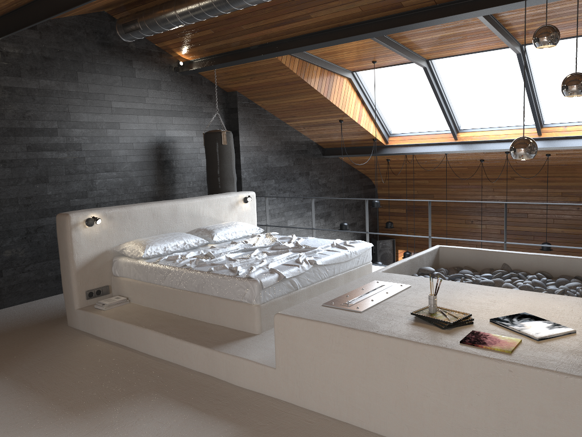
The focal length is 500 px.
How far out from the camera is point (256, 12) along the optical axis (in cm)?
584

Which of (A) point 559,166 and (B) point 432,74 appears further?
(A) point 559,166

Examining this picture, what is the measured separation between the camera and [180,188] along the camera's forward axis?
7608 millimetres

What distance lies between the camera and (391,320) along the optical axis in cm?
296

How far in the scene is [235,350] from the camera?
142 inches

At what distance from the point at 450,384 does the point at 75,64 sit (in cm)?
572

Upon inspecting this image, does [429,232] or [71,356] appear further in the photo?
[429,232]

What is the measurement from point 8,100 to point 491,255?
5.36 meters

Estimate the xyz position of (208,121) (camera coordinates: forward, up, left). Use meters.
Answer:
(8.01, 1.52, 1.31)

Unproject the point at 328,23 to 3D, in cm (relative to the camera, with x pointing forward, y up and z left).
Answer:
(579, 222, -43)

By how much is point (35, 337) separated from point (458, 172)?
26.7ft

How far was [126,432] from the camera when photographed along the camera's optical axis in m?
2.95

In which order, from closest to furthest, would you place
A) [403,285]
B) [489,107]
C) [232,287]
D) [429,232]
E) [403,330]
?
[403,330] < [403,285] < [232,287] < [429,232] < [489,107]

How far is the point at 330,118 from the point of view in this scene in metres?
8.60

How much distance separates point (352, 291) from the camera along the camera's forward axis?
3.59 metres

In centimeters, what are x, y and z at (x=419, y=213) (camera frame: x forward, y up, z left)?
(1148, 10, -292)

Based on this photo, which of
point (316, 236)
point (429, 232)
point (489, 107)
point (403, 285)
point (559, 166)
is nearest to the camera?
point (403, 285)

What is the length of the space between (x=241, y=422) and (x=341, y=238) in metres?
8.01

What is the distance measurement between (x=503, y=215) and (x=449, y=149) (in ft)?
8.62

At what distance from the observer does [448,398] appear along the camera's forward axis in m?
2.53

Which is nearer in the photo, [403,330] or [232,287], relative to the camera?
[403,330]

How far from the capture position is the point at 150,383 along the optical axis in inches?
141

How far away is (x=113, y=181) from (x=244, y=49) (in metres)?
2.48
